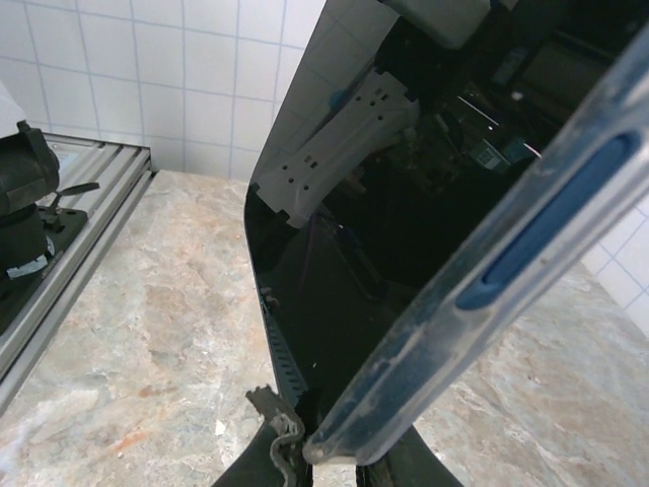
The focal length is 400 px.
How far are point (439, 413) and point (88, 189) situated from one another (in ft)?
1.576

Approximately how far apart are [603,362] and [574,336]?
1.67 inches

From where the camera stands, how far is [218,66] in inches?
23.88

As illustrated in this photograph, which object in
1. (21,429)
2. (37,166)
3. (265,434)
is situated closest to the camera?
(265,434)

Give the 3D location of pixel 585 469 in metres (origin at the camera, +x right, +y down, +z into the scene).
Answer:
(0.234, 0.204, 0.357)

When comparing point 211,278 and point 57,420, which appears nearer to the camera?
point 57,420

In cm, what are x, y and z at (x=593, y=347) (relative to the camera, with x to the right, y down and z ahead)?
(33.3, 13.0, 49.3)

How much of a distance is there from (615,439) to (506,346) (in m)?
0.129

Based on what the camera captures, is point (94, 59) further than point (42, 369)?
Yes

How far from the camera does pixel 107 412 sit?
12.44 inches

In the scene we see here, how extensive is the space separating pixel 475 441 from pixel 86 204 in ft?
1.760

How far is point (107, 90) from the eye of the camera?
0.617 meters

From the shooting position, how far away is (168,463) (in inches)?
11.61

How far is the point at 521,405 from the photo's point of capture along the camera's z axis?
0.400 m

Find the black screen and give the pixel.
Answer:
(375, 274)

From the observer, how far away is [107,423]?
0.309m

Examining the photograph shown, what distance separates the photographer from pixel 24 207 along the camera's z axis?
355mm

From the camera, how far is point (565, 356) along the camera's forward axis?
470 millimetres
